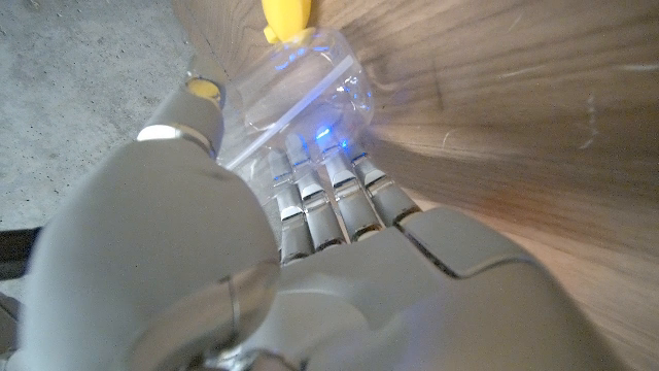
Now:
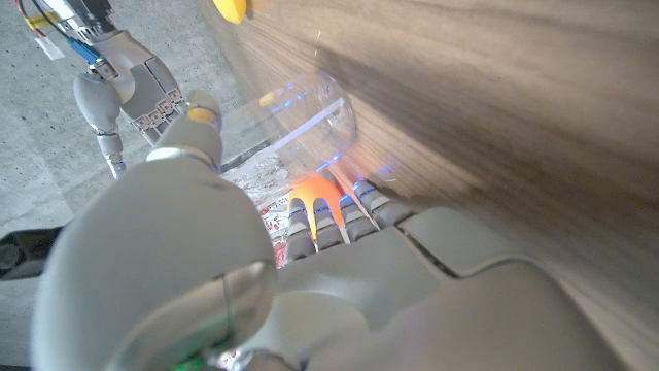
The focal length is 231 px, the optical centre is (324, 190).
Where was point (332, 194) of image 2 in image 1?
hidden
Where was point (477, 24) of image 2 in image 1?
out of view
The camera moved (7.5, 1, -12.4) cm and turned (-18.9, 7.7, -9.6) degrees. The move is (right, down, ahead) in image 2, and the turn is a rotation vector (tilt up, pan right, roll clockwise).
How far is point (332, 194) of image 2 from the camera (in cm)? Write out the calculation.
Match in image 1: hidden, so can't triangulate
Depth by eye ≈ 27.7 cm
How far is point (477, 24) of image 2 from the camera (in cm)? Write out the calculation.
Match in image 1: out of view, so can't triangulate
Depth by eye ≈ 6.4 cm
